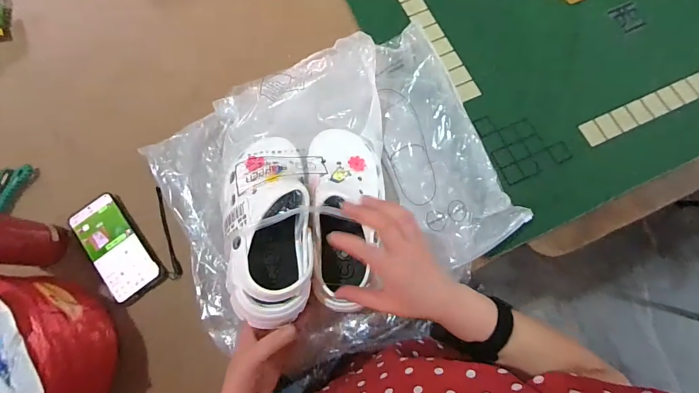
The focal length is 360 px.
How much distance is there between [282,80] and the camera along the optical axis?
21.70 inches

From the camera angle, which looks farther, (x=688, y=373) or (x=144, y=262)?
(x=688, y=373)

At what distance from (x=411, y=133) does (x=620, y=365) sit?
4.185 ft

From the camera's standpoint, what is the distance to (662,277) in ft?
4.22

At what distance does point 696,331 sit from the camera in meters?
1.25

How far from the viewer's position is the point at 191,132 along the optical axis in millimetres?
575

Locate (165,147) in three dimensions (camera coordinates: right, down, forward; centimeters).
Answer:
(-28.6, -7.6, 56.4)

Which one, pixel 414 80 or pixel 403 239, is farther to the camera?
pixel 414 80

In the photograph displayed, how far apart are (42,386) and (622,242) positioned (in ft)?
5.17

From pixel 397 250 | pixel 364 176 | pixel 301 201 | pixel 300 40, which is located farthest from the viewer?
pixel 300 40

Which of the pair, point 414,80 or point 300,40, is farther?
point 300,40

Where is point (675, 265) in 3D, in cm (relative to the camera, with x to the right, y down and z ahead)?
(116.8, 24.9, 129.8)

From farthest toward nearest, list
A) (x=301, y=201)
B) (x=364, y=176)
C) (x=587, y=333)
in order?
(x=587, y=333) → (x=364, y=176) → (x=301, y=201)

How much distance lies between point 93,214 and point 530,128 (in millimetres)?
694

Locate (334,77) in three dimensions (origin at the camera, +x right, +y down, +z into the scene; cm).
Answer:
(-2.2, -17.8, 54.3)

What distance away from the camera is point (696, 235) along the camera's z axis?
1340 mm

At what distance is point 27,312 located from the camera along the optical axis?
0.40 meters

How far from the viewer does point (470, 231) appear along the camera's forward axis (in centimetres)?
50.9

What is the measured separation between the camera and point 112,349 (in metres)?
0.51

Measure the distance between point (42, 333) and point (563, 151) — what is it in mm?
733

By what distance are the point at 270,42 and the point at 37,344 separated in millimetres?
560

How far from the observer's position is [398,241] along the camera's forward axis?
15.07 inches

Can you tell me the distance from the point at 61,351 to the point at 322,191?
1.178 feet
